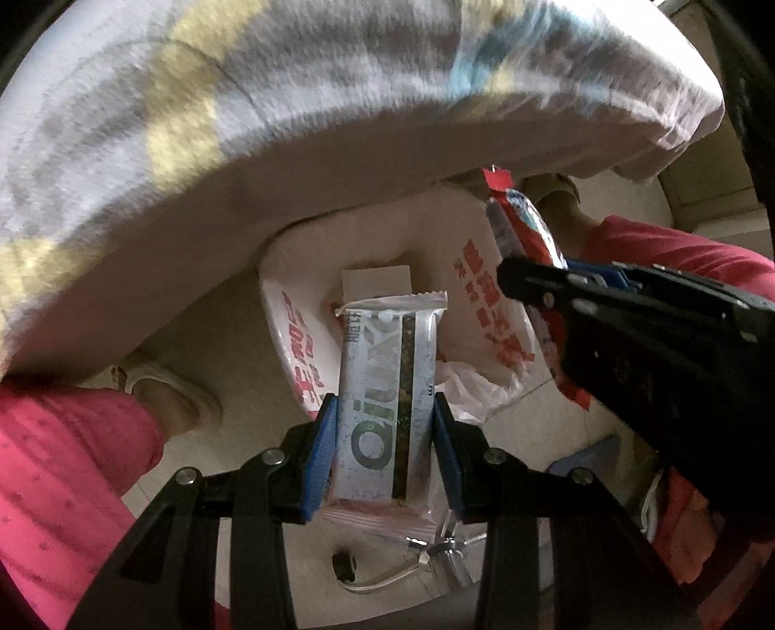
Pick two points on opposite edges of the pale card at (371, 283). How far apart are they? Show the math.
Real span ≈ 9.4 cm
Endpoints: (342, 286), (410, 280)
Span in the image = √((410 − 342)² + (286 − 280)²) = 68 px
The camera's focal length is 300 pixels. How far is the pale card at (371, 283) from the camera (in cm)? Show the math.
Depth = focal length × real span / span in the image = 300 × 9.4 / 68 = 41.5 cm
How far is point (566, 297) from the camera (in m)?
0.08
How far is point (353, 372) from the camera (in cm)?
11.3
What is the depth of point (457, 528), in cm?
36.6
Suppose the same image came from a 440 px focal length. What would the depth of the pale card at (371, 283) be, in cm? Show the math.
Depth = focal length × real span / span in the image = 440 × 9.4 / 68 = 60.8 cm
